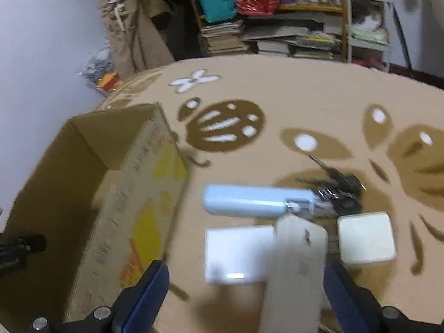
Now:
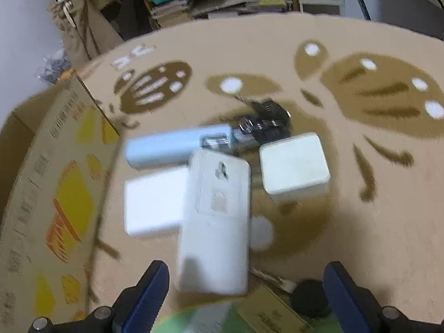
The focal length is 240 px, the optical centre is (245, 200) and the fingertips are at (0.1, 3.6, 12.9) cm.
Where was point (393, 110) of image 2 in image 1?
[443, 189]
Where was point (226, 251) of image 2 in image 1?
[304, 310]
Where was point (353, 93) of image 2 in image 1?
[413, 170]
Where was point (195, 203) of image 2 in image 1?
[282, 265]
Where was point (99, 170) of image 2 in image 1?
[169, 207]
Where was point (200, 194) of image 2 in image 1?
[287, 257]
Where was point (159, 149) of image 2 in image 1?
[240, 201]
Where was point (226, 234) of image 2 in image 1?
[305, 295]
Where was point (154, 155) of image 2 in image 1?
[235, 206]
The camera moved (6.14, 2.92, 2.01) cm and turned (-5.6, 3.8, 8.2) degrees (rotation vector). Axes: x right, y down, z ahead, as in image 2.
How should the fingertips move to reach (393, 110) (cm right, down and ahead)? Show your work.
Same point in image 1: (443, 189)
Lens distortion: too large to triangulate
Depth by eye ≈ 20.8 cm
Right of the camera ≈ 15.9 cm
Down from the camera ≈ -9.6 cm
Offset = (right, down, depth) - fingertips = (15.9, -9.6, 20.8) - (0.1, 3.6, 12.9) = (15.8, -13.2, 7.9) cm
Between the fingers? no
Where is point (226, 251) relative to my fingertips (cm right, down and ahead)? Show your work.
Same point in image 1: (304, 310)
Lens distortion: too large to triangulate
Depth by eye ≈ 16.6 cm
Right of the camera = (x - centre x) · depth / focal length = (226 - 245) · 16.6 / 240 = -1.3 cm
Down from the camera = (y - centre y) · depth / focal length = (251 - 200) · 16.6 / 240 = 3.5 cm
Offset = (right, down, depth) - fingertips = (-1.3, 3.5, 16.6) - (0.1, 3.6, 12.9) = (-1.4, -0.1, 3.7) cm
Between the fingers? no
